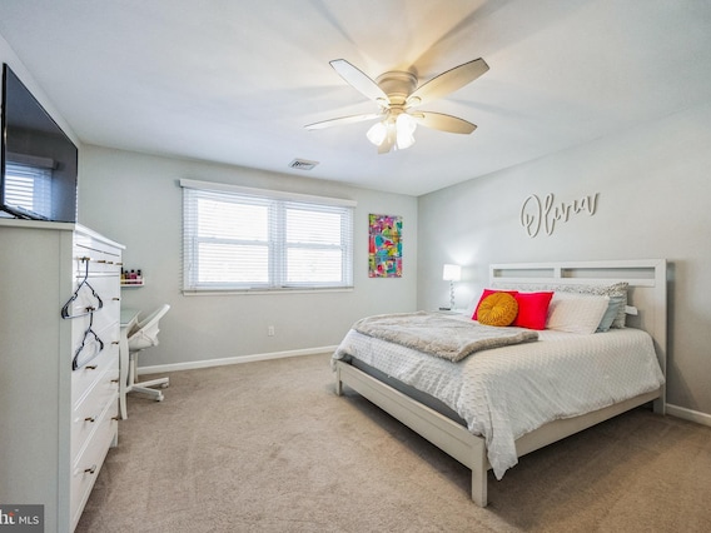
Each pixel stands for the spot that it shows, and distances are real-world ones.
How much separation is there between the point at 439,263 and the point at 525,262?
1.38 m

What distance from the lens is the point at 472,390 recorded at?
1.60 meters

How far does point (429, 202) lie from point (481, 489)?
13.6ft

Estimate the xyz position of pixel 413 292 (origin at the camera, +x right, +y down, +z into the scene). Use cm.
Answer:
(95, 42, 531)

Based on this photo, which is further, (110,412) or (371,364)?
(371,364)

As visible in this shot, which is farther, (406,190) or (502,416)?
(406,190)

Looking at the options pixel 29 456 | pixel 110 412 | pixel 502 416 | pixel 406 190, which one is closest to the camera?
pixel 29 456

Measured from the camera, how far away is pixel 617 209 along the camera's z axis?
290 centimetres

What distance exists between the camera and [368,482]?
1713 millimetres

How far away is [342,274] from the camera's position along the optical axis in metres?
4.72

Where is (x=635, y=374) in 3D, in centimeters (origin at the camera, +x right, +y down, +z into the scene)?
(201, 78, 232)

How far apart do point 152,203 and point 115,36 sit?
81.6 inches

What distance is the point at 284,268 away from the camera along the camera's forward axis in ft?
14.0

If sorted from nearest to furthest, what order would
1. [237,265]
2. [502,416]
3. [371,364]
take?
[502,416] → [371,364] → [237,265]

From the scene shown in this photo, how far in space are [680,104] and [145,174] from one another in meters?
4.86

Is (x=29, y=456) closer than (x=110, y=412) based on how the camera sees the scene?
Yes

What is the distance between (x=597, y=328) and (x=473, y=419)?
1657mm

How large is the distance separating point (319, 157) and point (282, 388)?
2443 mm

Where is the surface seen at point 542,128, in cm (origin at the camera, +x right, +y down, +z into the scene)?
(164, -121, 284)

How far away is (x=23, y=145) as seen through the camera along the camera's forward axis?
5.41ft

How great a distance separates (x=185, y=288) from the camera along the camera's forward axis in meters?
3.69

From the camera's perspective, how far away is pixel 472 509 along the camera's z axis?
151 cm

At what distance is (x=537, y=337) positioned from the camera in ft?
6.77
